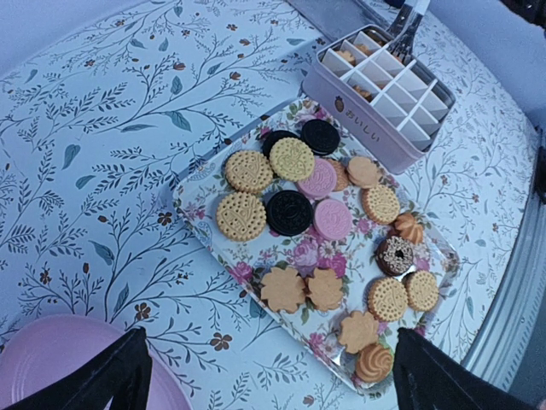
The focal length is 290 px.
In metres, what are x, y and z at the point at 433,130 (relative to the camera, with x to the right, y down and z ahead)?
(0.210, -0.091, 0.327)

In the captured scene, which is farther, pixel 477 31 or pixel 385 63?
pixel 477 31

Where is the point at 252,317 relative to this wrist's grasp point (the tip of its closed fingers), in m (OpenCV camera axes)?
(-0.017, 0.055, 0.159)

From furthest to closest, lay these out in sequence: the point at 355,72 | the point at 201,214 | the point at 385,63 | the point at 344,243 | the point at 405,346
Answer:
the point at 385,63
the point at 355,72
the point at 344,243
the point at 201,214
the point at 405,346

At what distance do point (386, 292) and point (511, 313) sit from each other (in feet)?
0.901

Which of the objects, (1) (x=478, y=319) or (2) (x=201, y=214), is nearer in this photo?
(2) (x=201, y=214)

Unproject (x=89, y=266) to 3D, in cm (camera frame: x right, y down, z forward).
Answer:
(-17.0, 6.1, 23.2)

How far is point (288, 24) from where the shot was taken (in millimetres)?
414

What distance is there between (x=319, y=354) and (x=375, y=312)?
7.2 centimetres

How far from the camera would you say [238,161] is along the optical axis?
0.945 feet

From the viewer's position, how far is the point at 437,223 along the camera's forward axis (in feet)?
1.123

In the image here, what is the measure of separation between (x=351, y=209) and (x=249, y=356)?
18.4 centimetres

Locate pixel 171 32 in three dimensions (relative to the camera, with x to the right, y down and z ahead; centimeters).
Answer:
(-14.2, -24.3, 35.4)

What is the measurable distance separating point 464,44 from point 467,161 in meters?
0.452

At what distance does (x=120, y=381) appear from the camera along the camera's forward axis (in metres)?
0.070

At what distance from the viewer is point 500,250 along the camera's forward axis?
0.358 m

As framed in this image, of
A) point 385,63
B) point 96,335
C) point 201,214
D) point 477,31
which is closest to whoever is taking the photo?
point 96,335

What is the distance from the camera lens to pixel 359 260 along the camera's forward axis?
293mm

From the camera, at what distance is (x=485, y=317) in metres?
0.311

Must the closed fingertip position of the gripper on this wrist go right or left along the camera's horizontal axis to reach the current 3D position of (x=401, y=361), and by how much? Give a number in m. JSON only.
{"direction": "right", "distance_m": 0.046}

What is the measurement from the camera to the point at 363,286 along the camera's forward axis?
284mm

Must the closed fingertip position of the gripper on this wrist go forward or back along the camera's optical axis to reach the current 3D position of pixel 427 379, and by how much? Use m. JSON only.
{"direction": "back", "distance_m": 0.027}

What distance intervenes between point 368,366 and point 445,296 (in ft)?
0.439

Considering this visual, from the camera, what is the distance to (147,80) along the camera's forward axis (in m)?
0.316

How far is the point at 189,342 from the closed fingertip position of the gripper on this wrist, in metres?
0.172

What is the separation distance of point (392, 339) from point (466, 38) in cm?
78.9

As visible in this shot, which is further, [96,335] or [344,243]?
[344,243]
